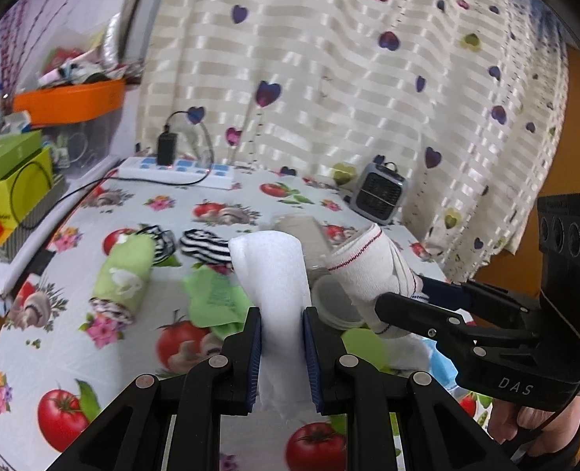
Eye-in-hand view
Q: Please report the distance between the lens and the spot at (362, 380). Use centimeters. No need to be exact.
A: It's about 6cm away.
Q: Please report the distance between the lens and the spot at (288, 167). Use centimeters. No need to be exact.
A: It's about 64cm away.
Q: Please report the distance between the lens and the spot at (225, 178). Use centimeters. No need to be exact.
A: It's about 48cm away.
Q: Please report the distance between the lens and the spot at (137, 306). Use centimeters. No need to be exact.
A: It's about 21cm away.
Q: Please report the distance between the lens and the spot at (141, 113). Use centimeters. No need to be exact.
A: It's about 47cm away.
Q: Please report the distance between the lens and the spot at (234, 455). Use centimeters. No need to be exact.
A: It's about 14cm away.
